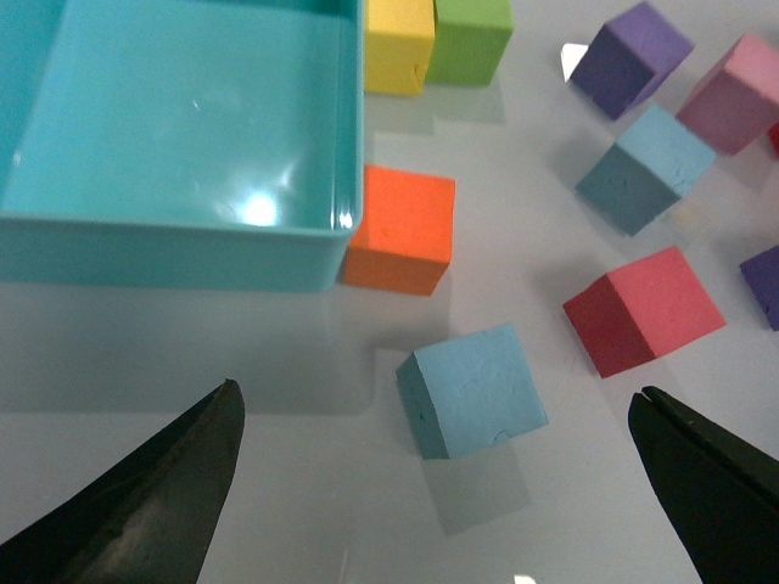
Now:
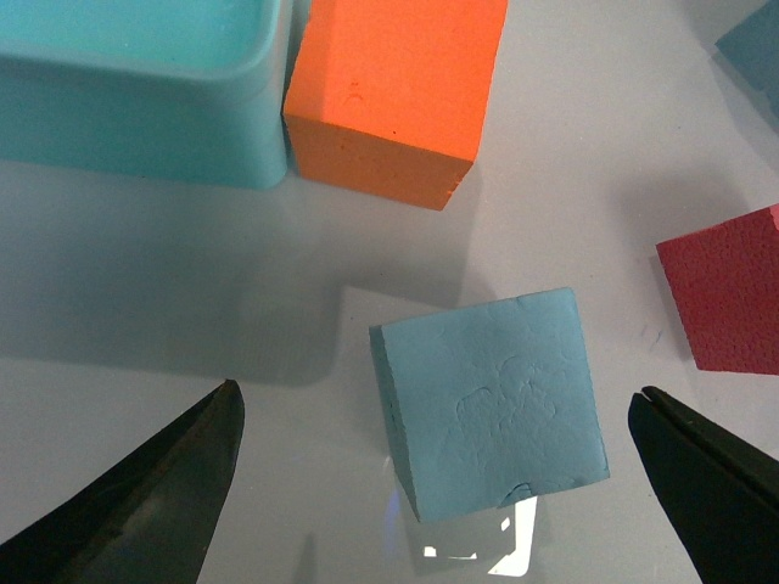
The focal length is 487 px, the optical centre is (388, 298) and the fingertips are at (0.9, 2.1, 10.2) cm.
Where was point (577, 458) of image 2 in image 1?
[529, 414]
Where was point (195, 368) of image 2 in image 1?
[283, 409]
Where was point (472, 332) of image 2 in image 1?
[462, 350]
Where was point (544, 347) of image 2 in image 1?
[501, 355]
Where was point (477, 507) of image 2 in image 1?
[479, 447]
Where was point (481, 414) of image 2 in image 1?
[473, 394]
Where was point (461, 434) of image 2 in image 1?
[464, 405]
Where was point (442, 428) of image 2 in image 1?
[454, 403]
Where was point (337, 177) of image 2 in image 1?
[368, 280]
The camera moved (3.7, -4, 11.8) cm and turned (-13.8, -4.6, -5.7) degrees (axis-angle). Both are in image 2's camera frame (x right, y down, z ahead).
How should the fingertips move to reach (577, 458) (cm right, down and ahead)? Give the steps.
In image 1: (529, 414)
Lens distortion: small
With the camera's turn undone = (529, 414) rotated by (13.8, 4.6, 5.7) degrees = (561, 311)
Parallax in y = 311 - 458 = -147 px
Pixels from centre = 311 - 298 = 13 px
Depth = (focal length * move down - pixels from centre * move ahead) / parallax = (487 * (-4) - 13 * 11.8) / (-147) = (-1948 - 153.4) / (-147) = -2101.4 / (-147) = 14.3 cm
Right of the camera = (x - centre x) * depth / focal length = (577 - 388) * 14.3 / 487 = 5.5 cm
Down from the camera = (y - centre y) * depth / focal length = (458 - 298) * 14.3 / 487 = 4.7 cm
Offset = (right, down, depth) - fingertips = (5.5, 4.7, 14.3) - (0.9, 2.1, 10.2) = (4.6, 2.6, 4.1) cm
Would the fingertips close on that exact spot? no
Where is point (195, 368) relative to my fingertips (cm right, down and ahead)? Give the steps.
In image 1: (283, 409)
Lens distortion: small
With the camera's turn undone = (283, 409) rotated by (13.8, 4.6, 5.7) degrees = (321, 281)
Parallax in x = 321 - 195 = 126 px
Pixels from centre = 321 - 388 = -67 px
Depth = (focal length * move right - pixels from centre * move ahead) / parallax = (487 * 3.7 - (-67) * 11.8) / 126 = (1801.9 - (-790.6)) / 126 = 2592.5 / 126 = 20.6 cm
Right of the camera = (x - centre x) * depth / focal length = (195 - 388) * 20.6 / 487 = -8.2 cm
Down from the camera = (y - centre y) * depth / focal length = (368 - 298) * 20.6 / 487 = 3.0 cm
Offset = (right, down, depth) - fingertips = (-8.2, 3.0, 20.6) - (0.9, 2.1, 10.2) = (-9.1, 0.9, 10.4) cm
Would the fingertips close on that exact spot? no
